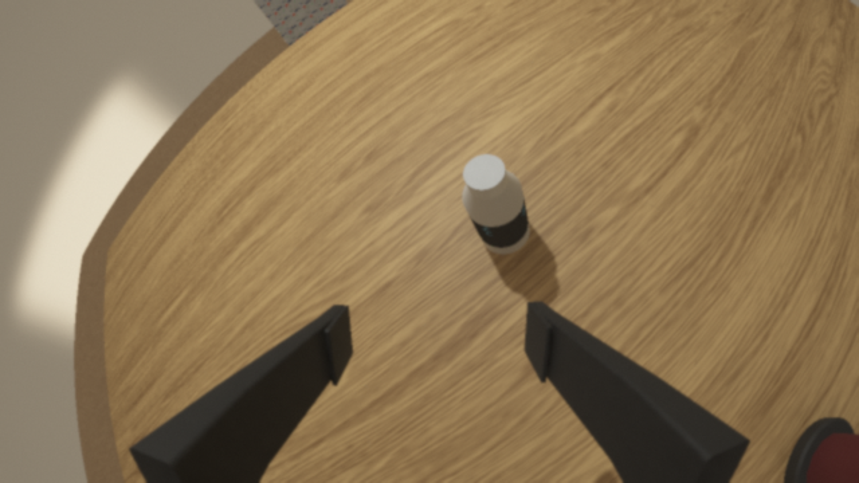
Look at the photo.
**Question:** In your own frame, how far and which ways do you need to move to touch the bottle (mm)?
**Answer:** 42 mm to the right, 51 mm up, 106 mm forward

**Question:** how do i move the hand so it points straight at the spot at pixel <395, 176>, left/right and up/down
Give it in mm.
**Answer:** 48 mm to the left, 78 mm up

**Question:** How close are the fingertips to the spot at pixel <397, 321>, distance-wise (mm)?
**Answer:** ~179 mm

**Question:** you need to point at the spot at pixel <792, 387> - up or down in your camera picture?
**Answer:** down

